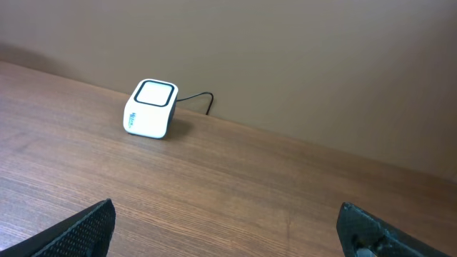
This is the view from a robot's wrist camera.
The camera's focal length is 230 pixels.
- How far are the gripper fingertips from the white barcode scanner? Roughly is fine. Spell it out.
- Sixteen inches
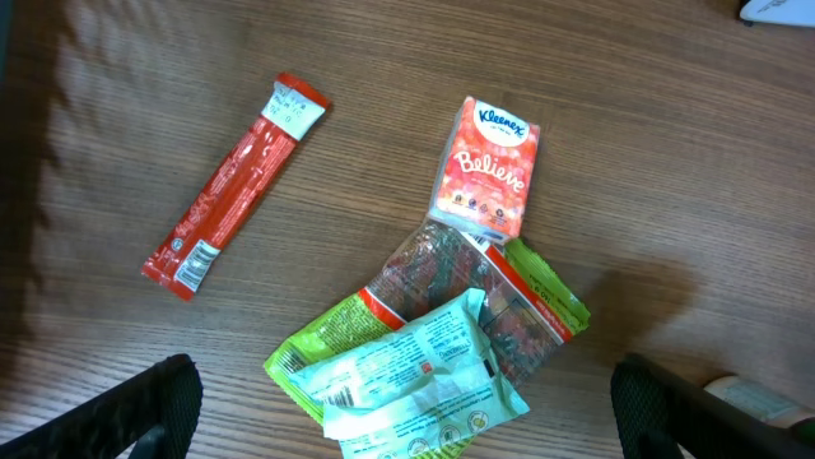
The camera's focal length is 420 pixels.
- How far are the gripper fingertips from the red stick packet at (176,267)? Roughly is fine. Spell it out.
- Eight inches
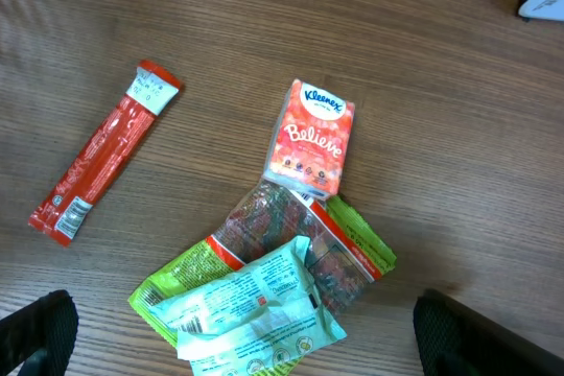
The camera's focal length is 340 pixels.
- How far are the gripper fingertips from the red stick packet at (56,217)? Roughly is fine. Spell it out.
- Eight inches
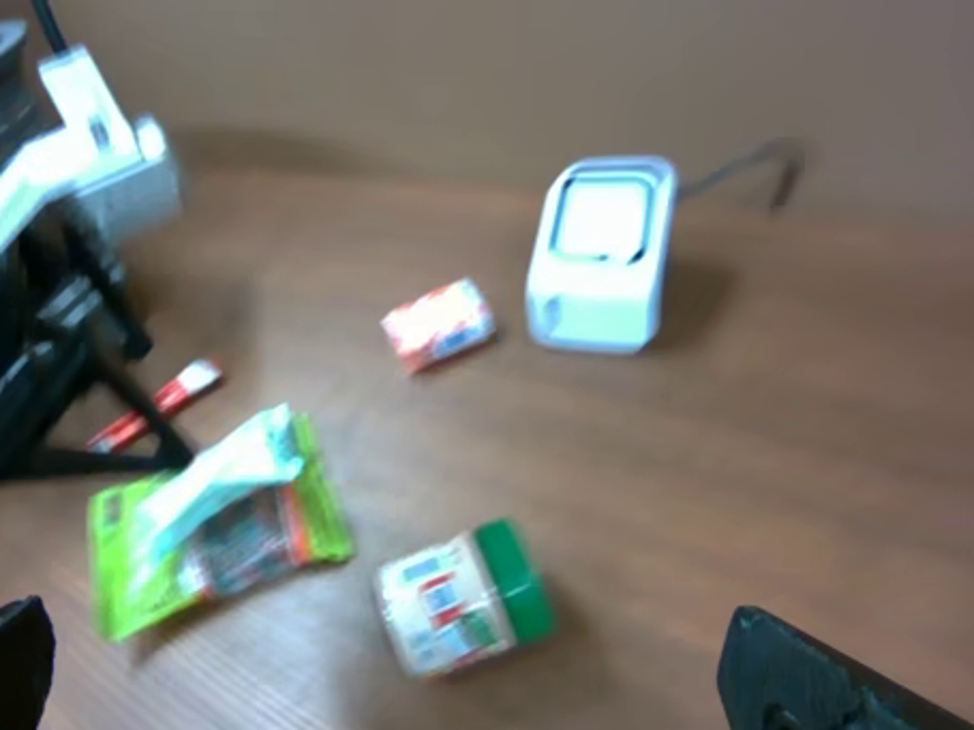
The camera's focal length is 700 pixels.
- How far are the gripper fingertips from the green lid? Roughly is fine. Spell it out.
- Eleven inches
